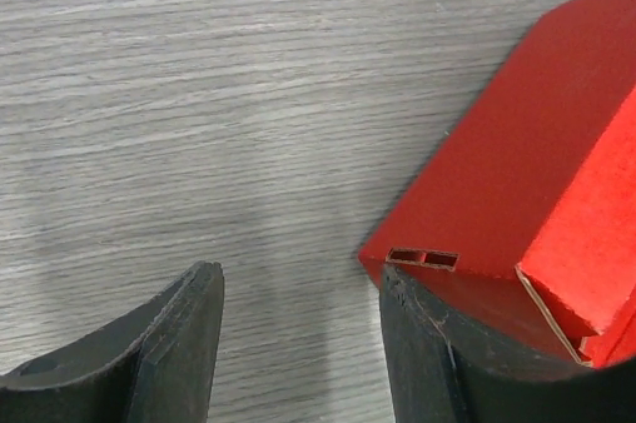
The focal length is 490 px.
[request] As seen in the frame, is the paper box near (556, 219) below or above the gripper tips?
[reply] above
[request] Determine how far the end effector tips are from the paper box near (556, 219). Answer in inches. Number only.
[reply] 2.9
